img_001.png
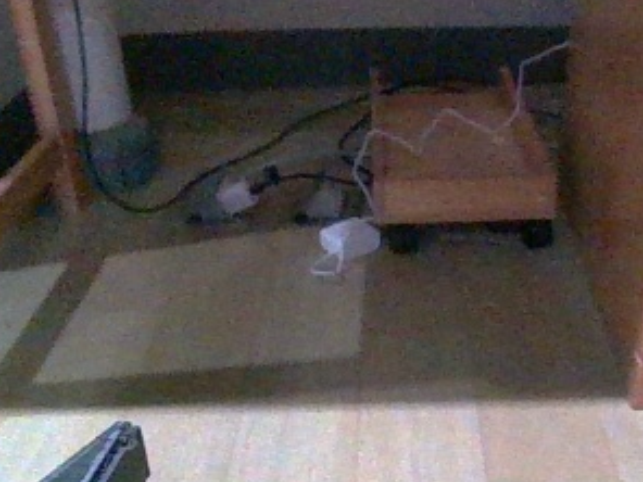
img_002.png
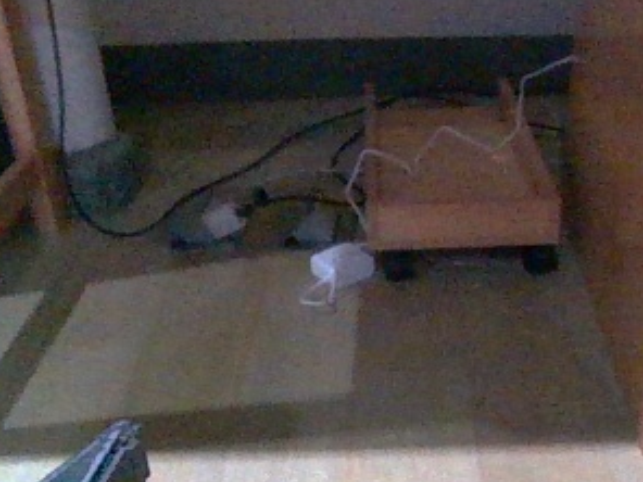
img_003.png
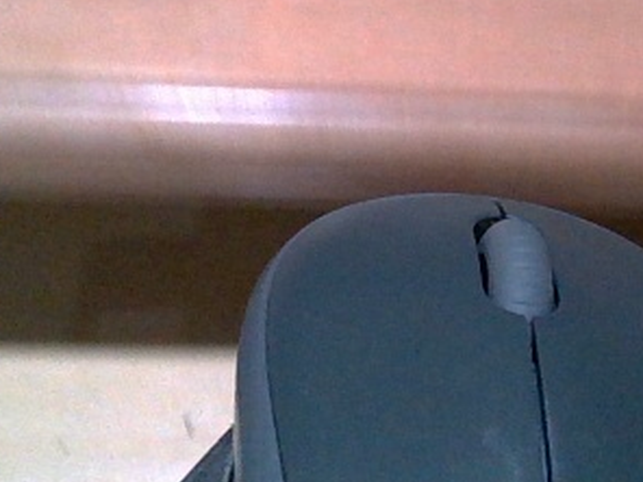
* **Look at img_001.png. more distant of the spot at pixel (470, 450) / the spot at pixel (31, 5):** the spot at pixel (31, 5)
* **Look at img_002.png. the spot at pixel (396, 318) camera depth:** 1.08 m
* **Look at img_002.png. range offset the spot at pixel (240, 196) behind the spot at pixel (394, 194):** 0.18 m
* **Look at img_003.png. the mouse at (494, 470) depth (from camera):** 0.08 m
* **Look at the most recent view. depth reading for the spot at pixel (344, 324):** 0.09 m
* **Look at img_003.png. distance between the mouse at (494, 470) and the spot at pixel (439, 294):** 0.02 m
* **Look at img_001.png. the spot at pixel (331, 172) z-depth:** 1.47 m
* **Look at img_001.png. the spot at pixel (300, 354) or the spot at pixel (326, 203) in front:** the spot at pixel (300, 354)
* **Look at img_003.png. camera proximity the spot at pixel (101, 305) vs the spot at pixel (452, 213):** the spot at pixel (452, 213)
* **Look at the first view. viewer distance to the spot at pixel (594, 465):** 0.83 m
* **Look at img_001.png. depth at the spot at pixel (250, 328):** 1.10 m
